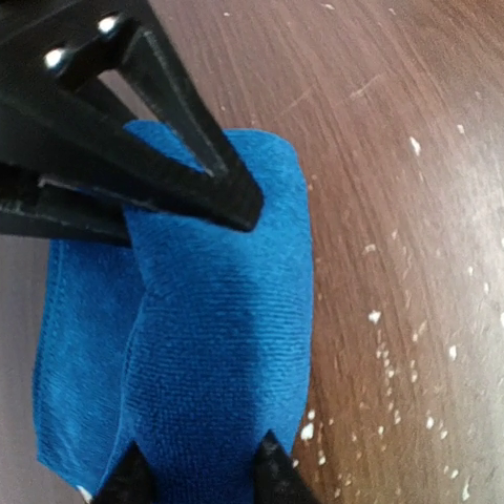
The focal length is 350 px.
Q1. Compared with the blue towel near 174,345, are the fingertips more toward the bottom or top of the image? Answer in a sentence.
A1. The fingertips are nearer the bottom of the image than the blue towel near 174,345.

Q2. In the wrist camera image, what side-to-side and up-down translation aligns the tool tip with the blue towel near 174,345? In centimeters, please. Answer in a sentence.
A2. Go 0.7 centimeters to the left and 3.9 centimeters up.

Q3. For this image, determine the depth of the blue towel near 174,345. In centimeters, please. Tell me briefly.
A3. 7.6 centimeters or so.

